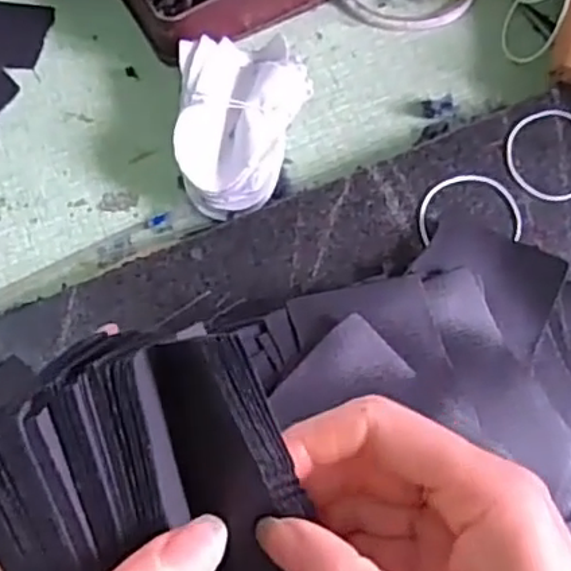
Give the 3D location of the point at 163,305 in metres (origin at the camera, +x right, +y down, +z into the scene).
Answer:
(-0.062, 0.010, 0.383)

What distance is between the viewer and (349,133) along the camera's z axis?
0.455 m

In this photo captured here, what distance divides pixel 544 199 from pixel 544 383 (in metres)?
0.106

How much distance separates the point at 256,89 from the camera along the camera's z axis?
420 millimetres

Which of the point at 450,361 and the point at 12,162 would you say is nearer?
the point at 450,361

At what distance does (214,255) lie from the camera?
0.395m

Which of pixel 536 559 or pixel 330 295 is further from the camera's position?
pixel 330 295

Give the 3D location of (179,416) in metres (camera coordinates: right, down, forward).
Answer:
(-0.032, 0.040, 0.231)

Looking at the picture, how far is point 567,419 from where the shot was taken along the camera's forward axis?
0.380 metres

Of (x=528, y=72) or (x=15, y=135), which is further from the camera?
(x=528, y=72)

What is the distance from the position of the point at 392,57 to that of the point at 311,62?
52mm

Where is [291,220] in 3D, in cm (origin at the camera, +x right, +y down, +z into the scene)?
(0.3, -3.5, 40.6)

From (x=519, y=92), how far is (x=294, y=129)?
0.465 feet

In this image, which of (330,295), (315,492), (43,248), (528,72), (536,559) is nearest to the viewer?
(536,559)

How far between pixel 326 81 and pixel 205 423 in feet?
0.972

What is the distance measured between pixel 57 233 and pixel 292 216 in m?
0.132

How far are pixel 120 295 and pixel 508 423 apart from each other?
0.647 feet

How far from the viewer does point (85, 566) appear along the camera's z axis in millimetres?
204

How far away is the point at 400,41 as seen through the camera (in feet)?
1.580

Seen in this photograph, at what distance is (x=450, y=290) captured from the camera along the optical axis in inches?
15.09

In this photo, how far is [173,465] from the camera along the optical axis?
23.2cm

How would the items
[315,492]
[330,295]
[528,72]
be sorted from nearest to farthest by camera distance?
[315,492] → [330,295] → [528,72]

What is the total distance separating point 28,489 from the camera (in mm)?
199
